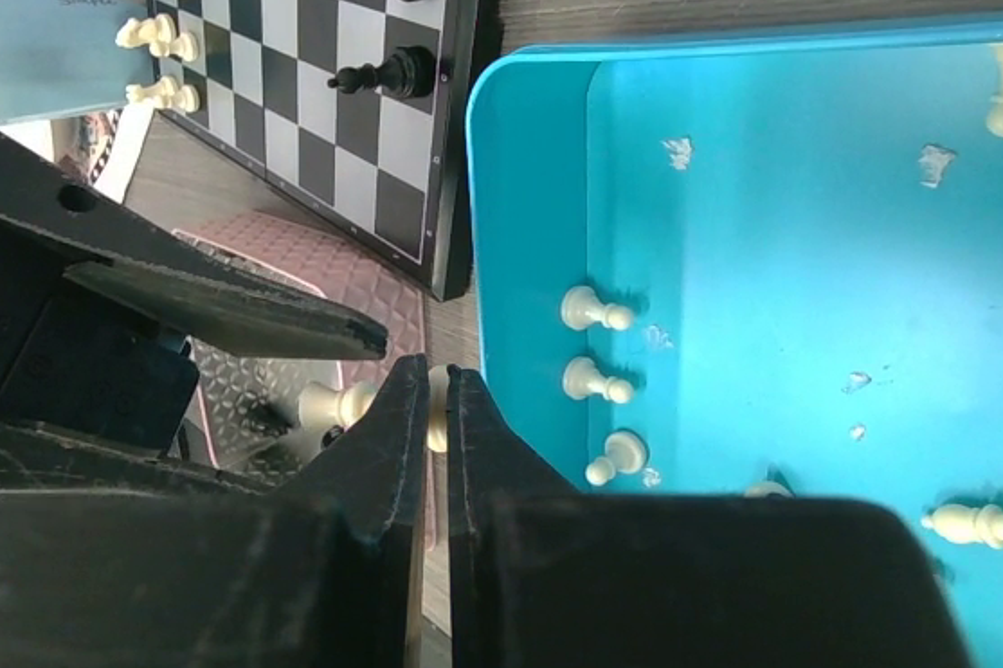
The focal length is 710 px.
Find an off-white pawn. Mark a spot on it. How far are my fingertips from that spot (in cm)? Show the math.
Where the fingertips would meet: pixel (439, 376), depth ~ 14.9 cm
Off-white pawn: pixel (584, 310), depth ~ 24.4 cm
Forward = object depth - fingertip depth = 24.4 - 14.9 = 9.5 cm
Right of the fingertips ~ 4.8 cm
Down from the fingertips ~ -1.1 cm
Straight-line distance = sqrt(forward**2 + right**2 + down**2) = sqrt(9.5**2 + 4.8**2 + (-1.1)**2) = 10.7 cm
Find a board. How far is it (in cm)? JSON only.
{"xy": [371, 161], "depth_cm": 30.5}
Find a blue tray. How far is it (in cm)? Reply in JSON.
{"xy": [832, 236], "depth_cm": 18.8}
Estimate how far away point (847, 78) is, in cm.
17.5
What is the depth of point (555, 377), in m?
0.252
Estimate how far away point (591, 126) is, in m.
0.235
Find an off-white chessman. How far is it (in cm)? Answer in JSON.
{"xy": [164, 94], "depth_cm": 41.0}
